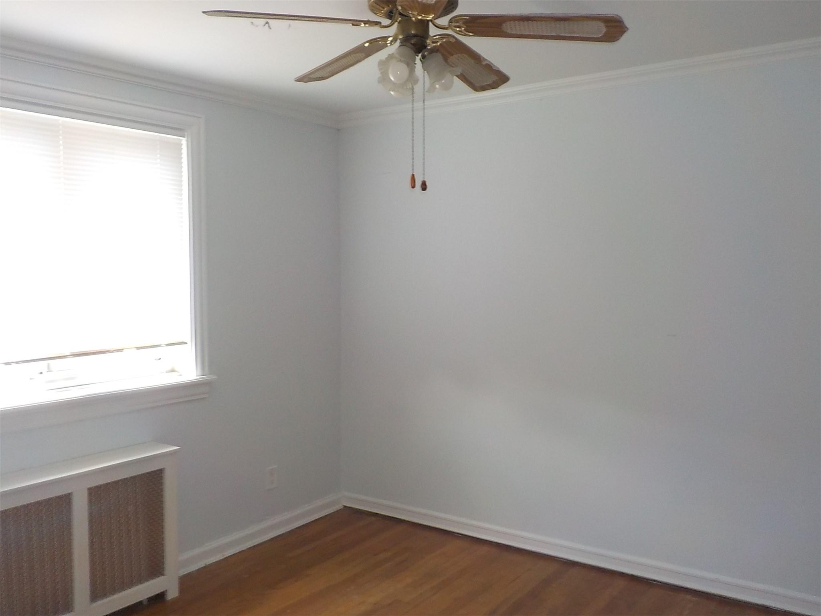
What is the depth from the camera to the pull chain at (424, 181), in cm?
202.1
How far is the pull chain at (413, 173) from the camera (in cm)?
202.2
